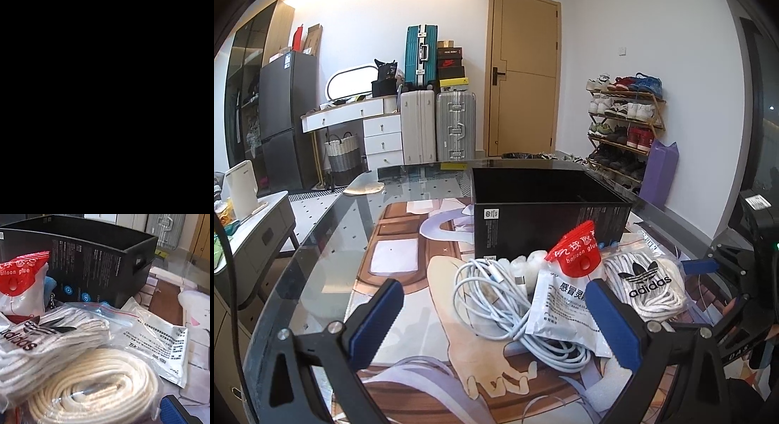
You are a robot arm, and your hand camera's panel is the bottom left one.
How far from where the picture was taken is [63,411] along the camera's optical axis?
0.10 metres

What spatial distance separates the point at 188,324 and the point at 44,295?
166 millimetres

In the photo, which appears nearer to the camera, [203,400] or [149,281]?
[203,400]

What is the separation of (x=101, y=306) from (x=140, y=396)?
0.298 ft

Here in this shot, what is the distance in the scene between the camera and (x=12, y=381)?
0.277 ft

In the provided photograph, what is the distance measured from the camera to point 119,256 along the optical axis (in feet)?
0.47

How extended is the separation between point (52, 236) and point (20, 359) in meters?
0.12

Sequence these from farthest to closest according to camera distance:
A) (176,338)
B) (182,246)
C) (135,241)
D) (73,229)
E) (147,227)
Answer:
(182,246) > (147,227) > (73,229) > (135,241) > (176,338)

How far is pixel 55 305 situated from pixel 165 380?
0.438 ft

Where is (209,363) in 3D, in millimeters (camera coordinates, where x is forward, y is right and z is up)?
(166, 109, -41)

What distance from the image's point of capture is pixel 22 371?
3.52 inches

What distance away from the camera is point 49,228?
277mm

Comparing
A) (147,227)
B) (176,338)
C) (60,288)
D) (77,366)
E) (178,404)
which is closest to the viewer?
(178,404)

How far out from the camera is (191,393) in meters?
0.14

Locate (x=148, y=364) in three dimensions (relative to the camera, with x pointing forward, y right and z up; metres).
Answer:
(0.132, 0.033, -0.033)

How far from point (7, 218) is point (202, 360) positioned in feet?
8.70

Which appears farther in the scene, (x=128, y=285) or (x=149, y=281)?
(x=149, y=281)

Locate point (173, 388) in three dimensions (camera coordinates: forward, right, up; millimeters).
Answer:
(138, 58, -54)

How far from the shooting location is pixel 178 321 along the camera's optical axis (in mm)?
211

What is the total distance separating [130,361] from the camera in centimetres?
12.6

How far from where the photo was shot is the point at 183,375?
140 mm

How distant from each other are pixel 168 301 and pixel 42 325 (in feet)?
0.59

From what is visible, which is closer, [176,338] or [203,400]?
[203,400]
